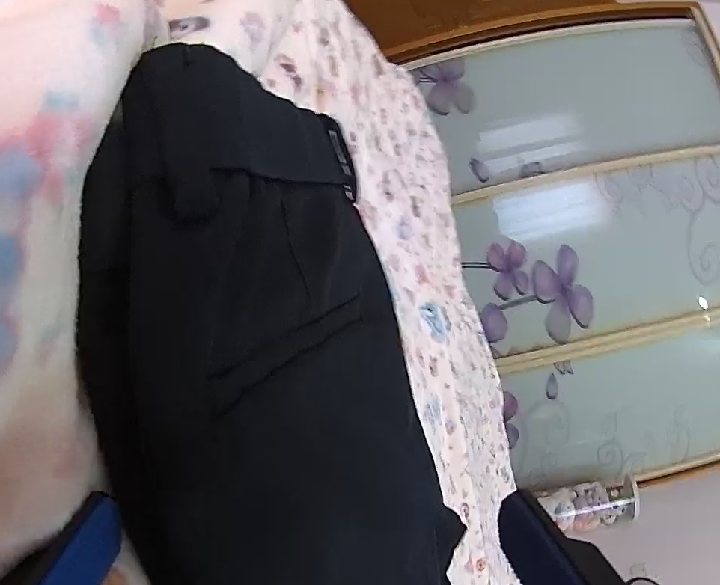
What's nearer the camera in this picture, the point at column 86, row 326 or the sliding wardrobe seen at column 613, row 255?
the point at column 86, row 326
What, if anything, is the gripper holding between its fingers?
The gripper does not appear to be holding anything.
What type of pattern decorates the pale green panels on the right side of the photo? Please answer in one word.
Floral
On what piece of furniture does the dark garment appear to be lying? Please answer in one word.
Bed
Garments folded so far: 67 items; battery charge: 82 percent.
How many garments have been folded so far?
67 items
